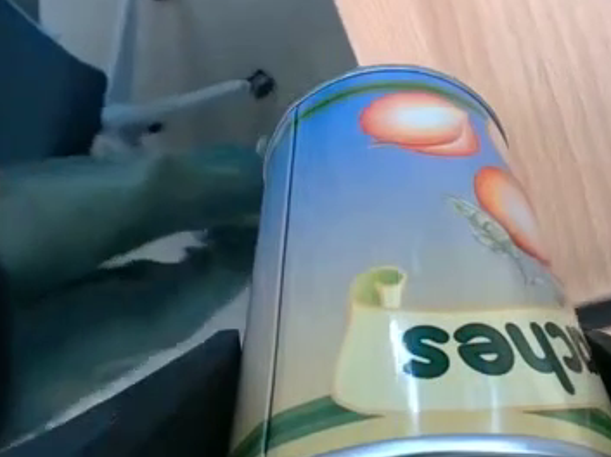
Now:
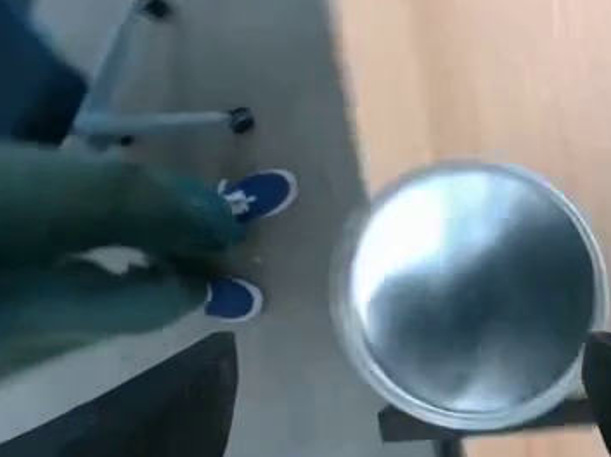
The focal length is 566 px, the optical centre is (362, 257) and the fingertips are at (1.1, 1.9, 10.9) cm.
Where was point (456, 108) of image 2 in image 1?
[453, 11]
